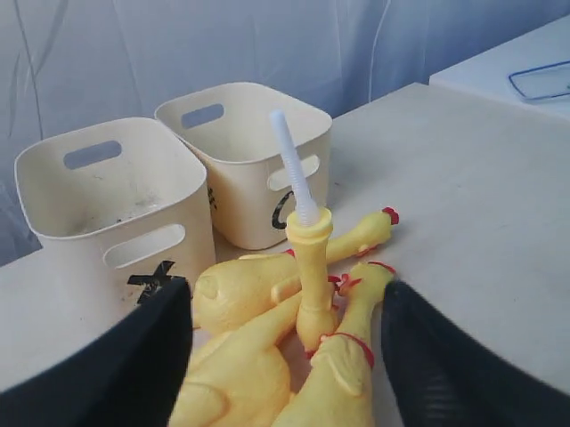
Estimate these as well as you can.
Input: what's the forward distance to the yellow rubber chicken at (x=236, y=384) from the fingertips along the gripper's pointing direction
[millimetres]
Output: about 170 millimetres
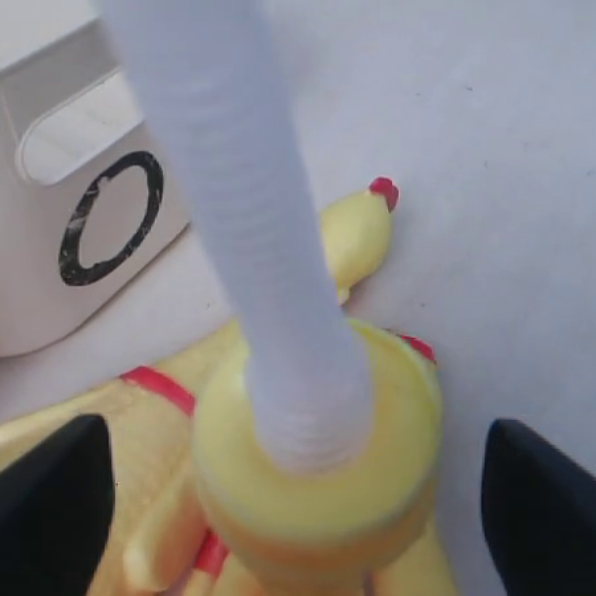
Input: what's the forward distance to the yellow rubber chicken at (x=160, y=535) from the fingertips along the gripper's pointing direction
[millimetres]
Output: about 60 millimetres
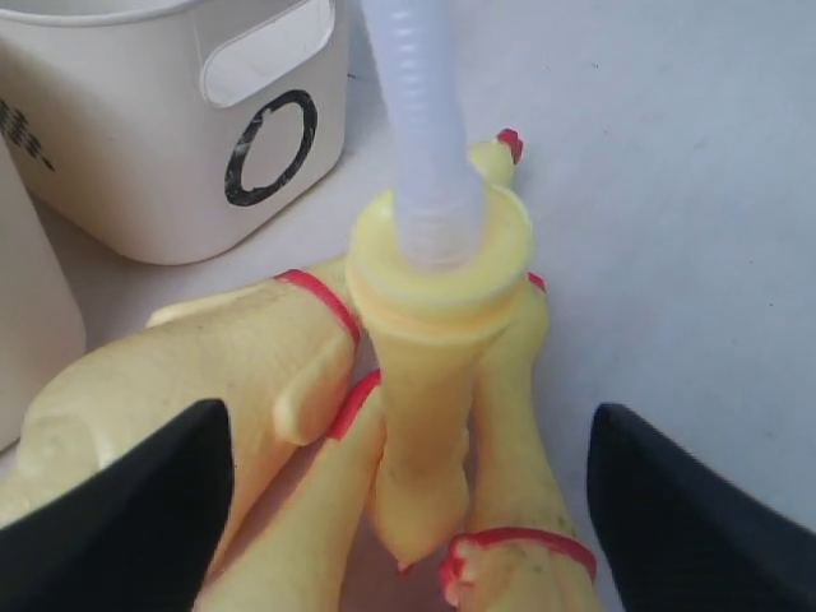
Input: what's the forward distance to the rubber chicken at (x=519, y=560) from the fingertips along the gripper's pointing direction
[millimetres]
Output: about 39 millimetres
